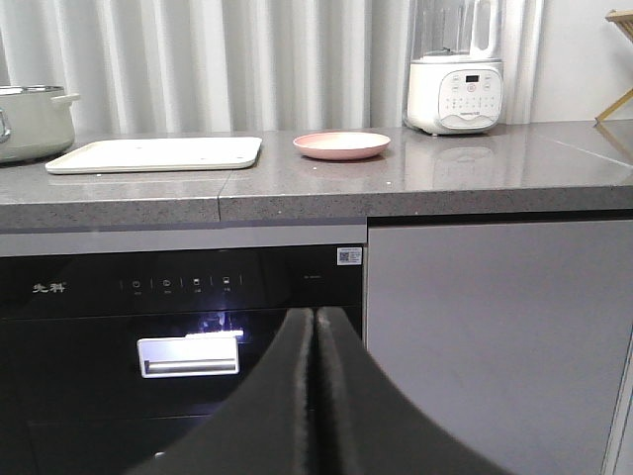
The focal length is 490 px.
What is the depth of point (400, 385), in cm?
87.4
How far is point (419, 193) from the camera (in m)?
0.741
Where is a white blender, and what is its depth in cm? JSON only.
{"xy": [456, 81], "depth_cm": 110.3}
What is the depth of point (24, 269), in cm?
77.3
